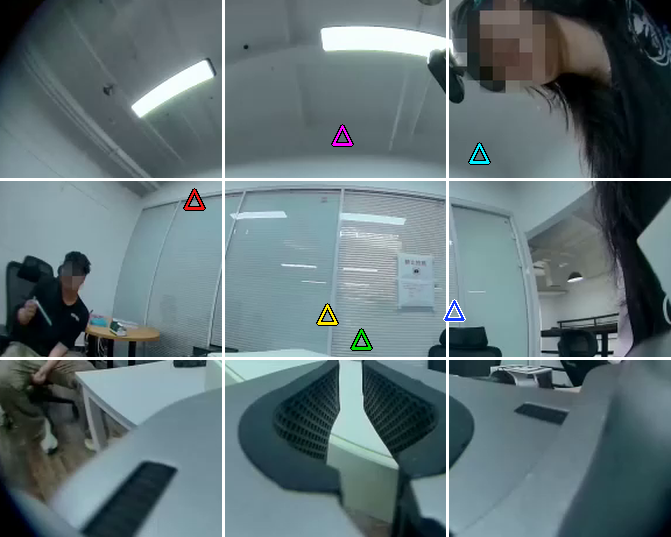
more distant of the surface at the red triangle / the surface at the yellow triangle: The surface at the red triangle
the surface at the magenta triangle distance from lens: 1.86 meters
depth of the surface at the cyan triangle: 1.72 meters
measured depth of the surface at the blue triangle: 1.25 meters
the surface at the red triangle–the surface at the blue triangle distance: 3.01 meters
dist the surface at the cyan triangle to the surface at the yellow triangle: 2.78 meters
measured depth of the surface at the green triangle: 1.25 meters
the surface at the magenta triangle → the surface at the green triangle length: 2.23 meters
